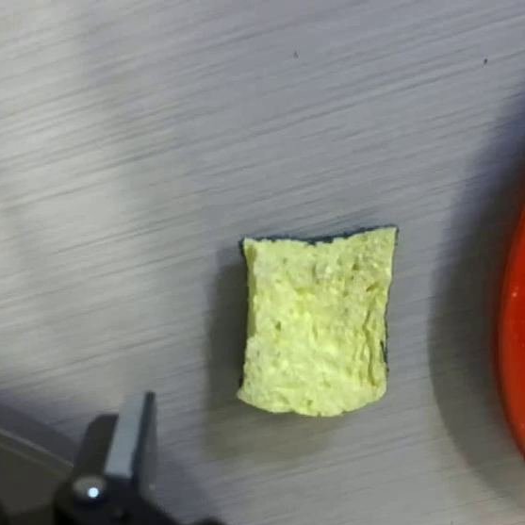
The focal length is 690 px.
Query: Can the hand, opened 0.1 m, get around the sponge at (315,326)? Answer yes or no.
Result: yes
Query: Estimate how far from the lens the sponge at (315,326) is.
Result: 241 mm
